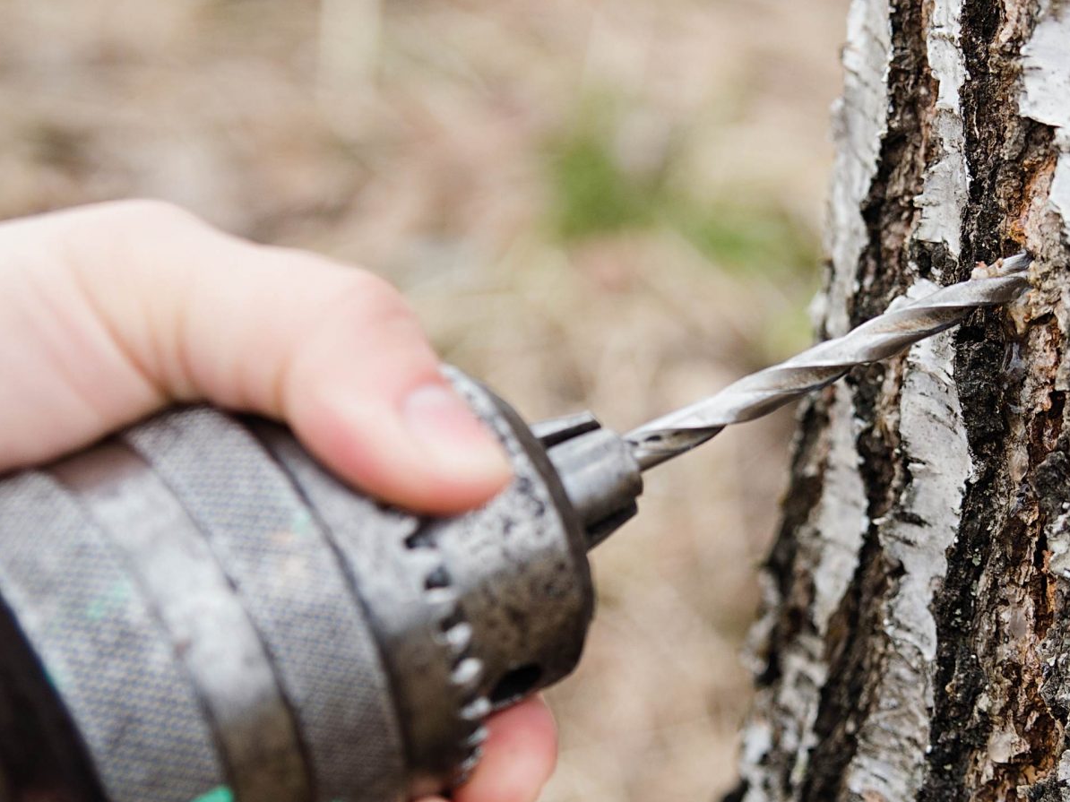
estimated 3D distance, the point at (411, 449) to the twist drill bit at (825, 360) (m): 0.05
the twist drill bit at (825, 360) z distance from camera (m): 0.30
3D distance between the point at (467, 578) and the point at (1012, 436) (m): 0.07
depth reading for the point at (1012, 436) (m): 0.30
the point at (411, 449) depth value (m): 0.28
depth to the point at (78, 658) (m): 0.26
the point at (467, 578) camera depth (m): 0.28
